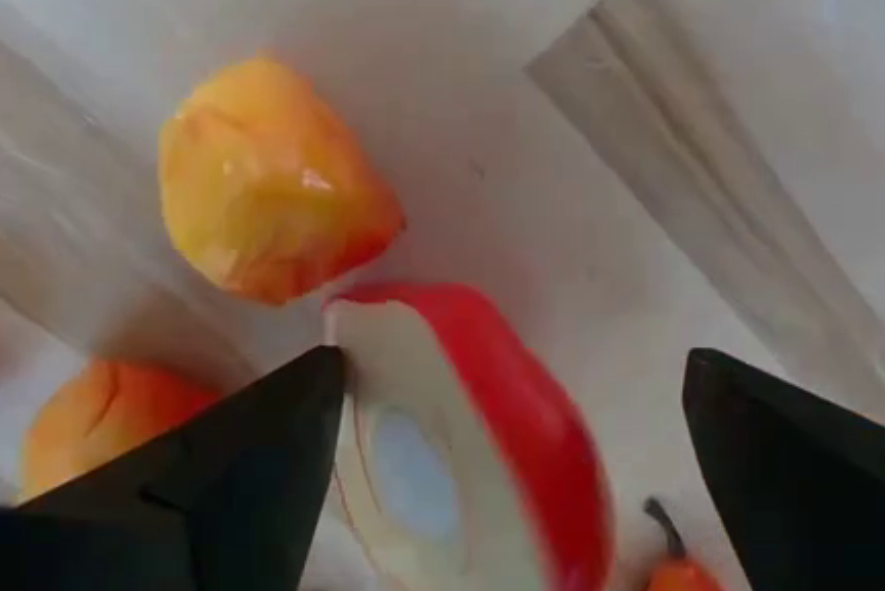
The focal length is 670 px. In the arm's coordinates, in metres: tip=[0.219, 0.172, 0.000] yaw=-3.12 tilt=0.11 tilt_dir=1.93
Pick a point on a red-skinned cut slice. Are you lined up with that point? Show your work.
Red-skinned cut slice: at (473, 463)
Spot straight below the gripper: (518, 374)
Offset right in the picture ≈ -0.008 m
Offset up in the picture ≈ -0.001 m
Picture right, in the arm's axes = (cos(yaw), sin(yaw)) = (cos(-3.12), sin(-3.12)) = (-1.000, -0.022)
Picture up, in the arm's axes = (-sin(yaw), cos(yaw)) = (0.022, -1.000)
Move = offset right × picture right + offset up × picture up = -0.008 × (-1.000, -0.022) + (-0.001) × (0.022, -1.000) = (0.008, 0.001) m
Target = tip + move = (0.219, 0.172) + (0.008, 0.001) = (0.227, 0.173) m
Length of the move = √(0.008² + 0.001²) = 0.008 m
Lined up (within 0.02 m)? 0.008 < 0.02, so yes
